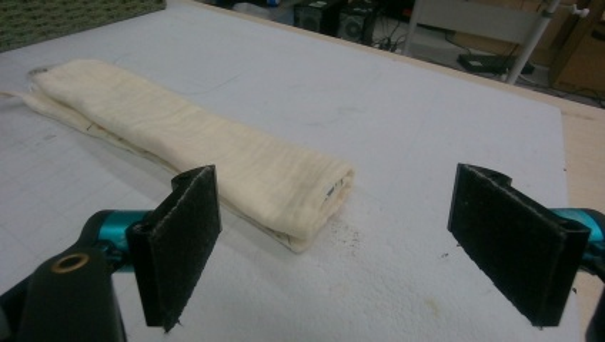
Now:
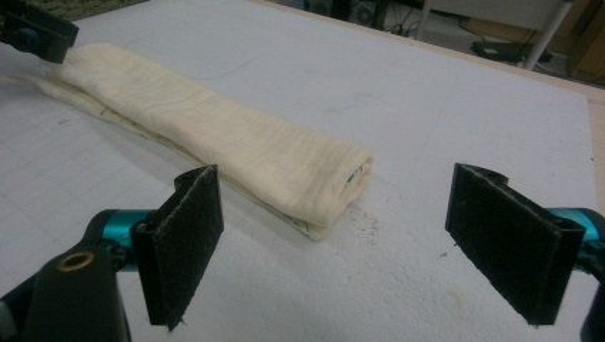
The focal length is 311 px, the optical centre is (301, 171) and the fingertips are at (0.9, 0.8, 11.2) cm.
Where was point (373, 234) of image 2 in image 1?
[353, 245]
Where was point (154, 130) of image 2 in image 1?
[140, 145]
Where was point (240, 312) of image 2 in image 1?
[222, 325]
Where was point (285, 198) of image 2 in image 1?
[267, 211]
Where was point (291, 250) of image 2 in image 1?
[273, 262]
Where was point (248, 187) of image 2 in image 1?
[232, 201]
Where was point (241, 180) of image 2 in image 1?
[225, 194]
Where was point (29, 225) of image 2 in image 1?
[11, 242]
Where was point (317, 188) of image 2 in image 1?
[298, 202]
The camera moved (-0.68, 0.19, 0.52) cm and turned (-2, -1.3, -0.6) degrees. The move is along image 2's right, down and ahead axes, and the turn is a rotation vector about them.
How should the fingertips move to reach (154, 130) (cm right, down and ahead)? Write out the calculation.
Match in image 1: (140, 145)
Lens distortion: small
With the camera's turn undone = (140, 145) rotated by (2, 1.3, 0.6) degrees = (149, 133)
Parallax in x = 149 - 154 = -5 px, too small to triangulate
Estimated depth ~ 22.9 cm
Right of the camera = (x - centre x) * depth / focal length = (154 - 301) * 22.9 / 311 = -10.8 cm
Down from the camera = (y - centre y) * depth / focal length = (130 - 171) * 22.9 / 311 = -3.0 cm
From the fingertips = (right, down, depth) - fingertips = (-10.8, -3.0, 22.9) - (0.9, 0.8, 11.2) = (-11.7, -3.8, 11.7) cm
Between the fingers? no
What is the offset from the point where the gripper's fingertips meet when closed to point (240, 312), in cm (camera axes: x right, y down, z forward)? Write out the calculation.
Match in image 1: (222, 325)
Lens distortion: small
With the camera's turn undone = (222, 325) rotated by (2, 1.3, 0.6) degrees = (229, 310)
Parallax in x = 229 - 240 = -11 px
Pixels from centre = 229 - 301 = -72 px
Depth = (focal length * move right - pixels from centre * move ahead) / parallax = (311 * (-0.68) - (-72) * 0.52) / (-11) = (-211.48 - (-37.44)) / (-11) = -174.04 / (-11) = 15.8 cm
Right of the camera = (x - centre x) * depth / focal length = (240 - 301) * 15.8 / 311 = -3.1 cm
Down from the camera = (y - centre y) * depth / focal length = (312 - 171) * 15.8 / 311 = 7.2 cm
From the fingertips = (right, down, depth) - fingertips = (-3.1, 7.2, 15.8) - (0.9, 0.8, 11.2) = (-4.0, 6.4, 4.6) cm
Between the fingers? no
